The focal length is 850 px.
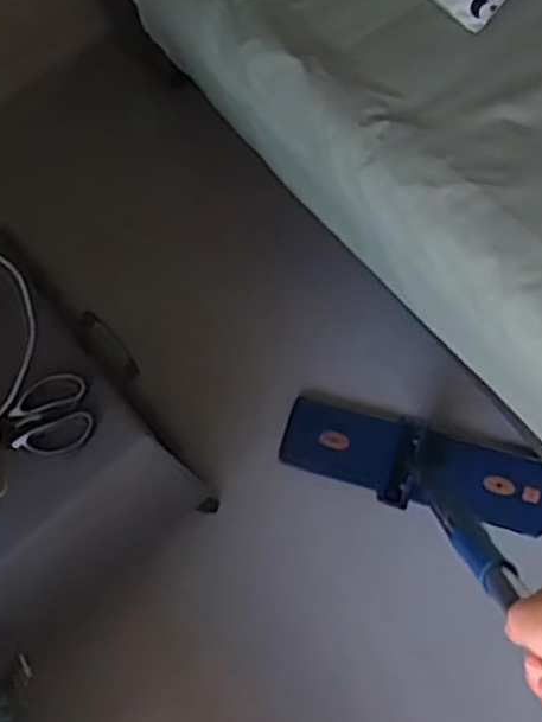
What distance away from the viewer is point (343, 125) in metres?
0.949

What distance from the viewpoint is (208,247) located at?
65.33 inches

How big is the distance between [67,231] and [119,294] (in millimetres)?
163

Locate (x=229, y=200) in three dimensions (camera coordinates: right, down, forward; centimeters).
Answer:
(-7.8, -31.0, 160.1)

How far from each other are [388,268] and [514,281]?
0.243m

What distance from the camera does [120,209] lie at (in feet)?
5.423

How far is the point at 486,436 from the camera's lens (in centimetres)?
131.8

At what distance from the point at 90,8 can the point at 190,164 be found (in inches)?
12.81

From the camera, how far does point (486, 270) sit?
2.922 ft

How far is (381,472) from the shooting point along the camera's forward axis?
124.0 cm

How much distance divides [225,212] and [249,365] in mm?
317

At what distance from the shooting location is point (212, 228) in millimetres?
1638

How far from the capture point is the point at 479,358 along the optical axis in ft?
3.384

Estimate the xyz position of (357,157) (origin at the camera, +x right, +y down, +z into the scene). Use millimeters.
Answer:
(101, -238, 953)

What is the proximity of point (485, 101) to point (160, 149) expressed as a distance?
2.489 ft

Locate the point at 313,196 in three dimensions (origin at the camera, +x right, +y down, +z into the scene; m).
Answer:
(0.058, -0.224, 1.119)

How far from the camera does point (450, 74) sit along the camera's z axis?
3.132ft

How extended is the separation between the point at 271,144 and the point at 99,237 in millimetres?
684
